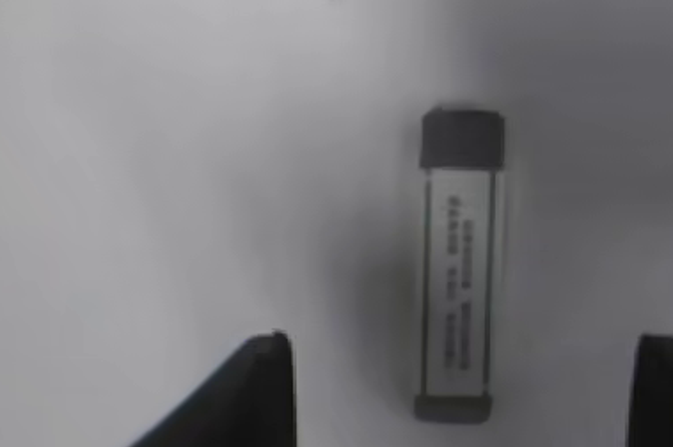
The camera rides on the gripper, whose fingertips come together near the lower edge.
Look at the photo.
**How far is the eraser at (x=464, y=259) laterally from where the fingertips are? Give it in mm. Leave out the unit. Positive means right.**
1

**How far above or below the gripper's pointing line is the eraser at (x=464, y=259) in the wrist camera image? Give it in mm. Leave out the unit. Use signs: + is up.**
1

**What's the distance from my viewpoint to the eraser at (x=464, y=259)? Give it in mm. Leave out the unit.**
163

